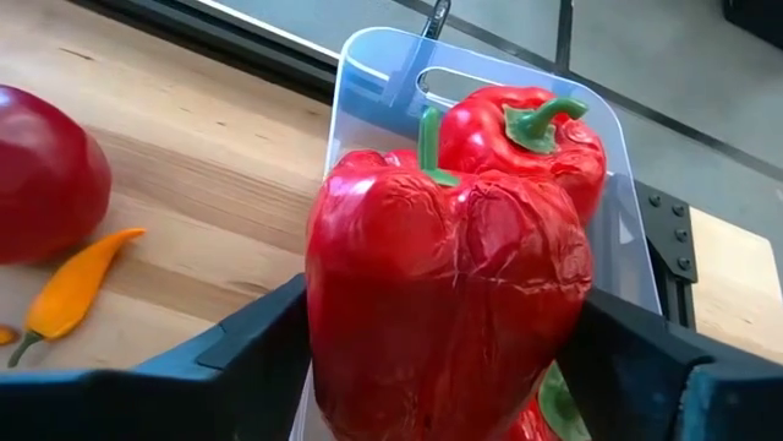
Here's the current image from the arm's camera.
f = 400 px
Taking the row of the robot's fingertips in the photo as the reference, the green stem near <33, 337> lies below it.
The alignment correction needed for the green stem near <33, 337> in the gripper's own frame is 15.4 cm left and 4.1 cm down.
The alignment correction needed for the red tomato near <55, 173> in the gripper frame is 13.4 cm left and 2.2 cm up.
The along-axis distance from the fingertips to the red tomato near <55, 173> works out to 4.3 cm.
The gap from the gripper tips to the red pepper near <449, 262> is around 3.7 cm.
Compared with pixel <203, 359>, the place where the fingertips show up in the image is higher.
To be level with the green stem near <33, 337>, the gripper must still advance 3.3 cm.
